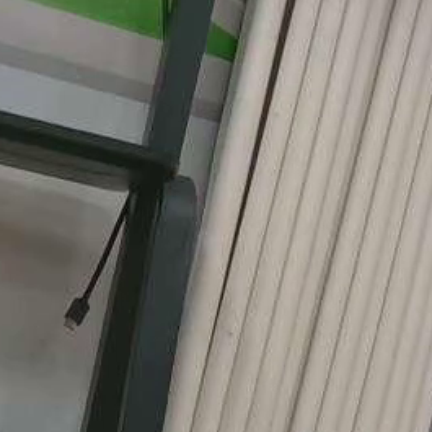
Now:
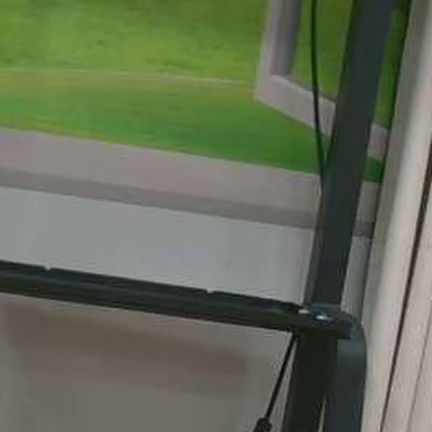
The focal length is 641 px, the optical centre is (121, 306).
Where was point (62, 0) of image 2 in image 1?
out of view
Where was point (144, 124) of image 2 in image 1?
out of view
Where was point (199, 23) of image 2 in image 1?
out of view
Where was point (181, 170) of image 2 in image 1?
[8, 14]
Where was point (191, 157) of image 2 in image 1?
[21, 0]
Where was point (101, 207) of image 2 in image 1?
out of view
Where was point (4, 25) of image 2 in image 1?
out of view
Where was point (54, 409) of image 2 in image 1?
out of view
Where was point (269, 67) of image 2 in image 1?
out of view
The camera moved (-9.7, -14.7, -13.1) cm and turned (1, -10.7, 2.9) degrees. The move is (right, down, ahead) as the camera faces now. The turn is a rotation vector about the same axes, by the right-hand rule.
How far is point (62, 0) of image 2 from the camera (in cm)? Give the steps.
Same point in image 1: out of view, so can't triangulate
Depth ≈ 91.1 cm
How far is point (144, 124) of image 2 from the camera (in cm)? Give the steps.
Same point in image 1: out of view, so can't triangulate
Depth ≈ 94.0 cm
